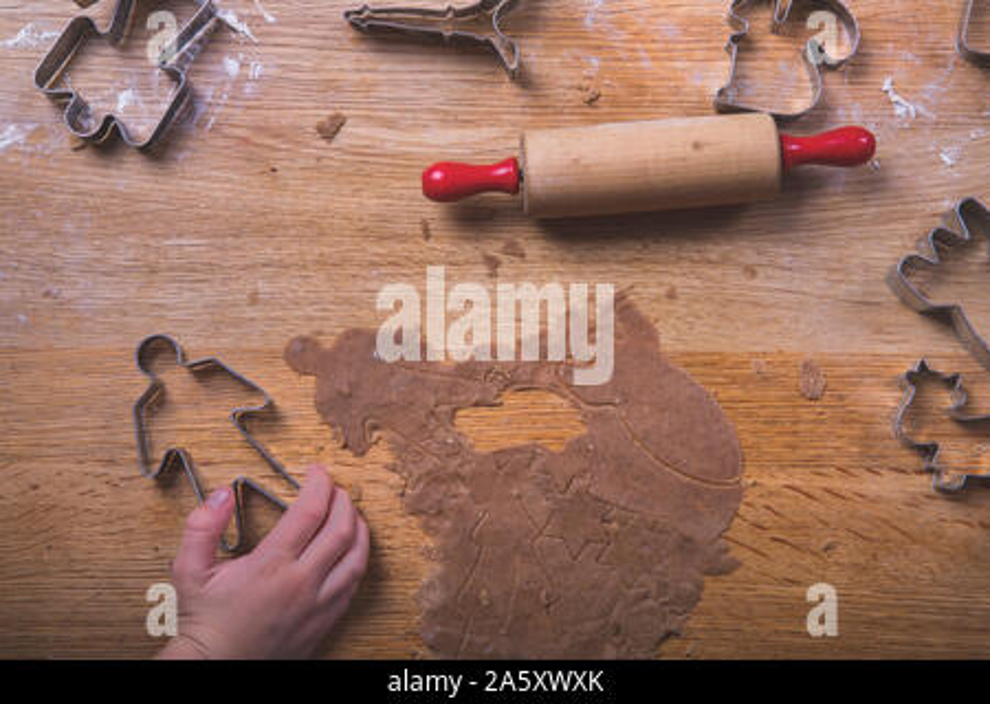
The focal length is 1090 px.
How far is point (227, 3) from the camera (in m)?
0.566
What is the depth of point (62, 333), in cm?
55.5
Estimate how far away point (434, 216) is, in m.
0.558
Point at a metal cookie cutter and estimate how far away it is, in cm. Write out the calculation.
Position in the image: (181, 454)
Opposite edges: (141, 342), (243, 546)
Size in the image = √((243 − 141)² + (546 − 342)²) = 228 px
Real size ≈ 11.5 cm
Distance = focal length × real size / size in the image = 1090 × 11.5 / 228 = 55.0 cm
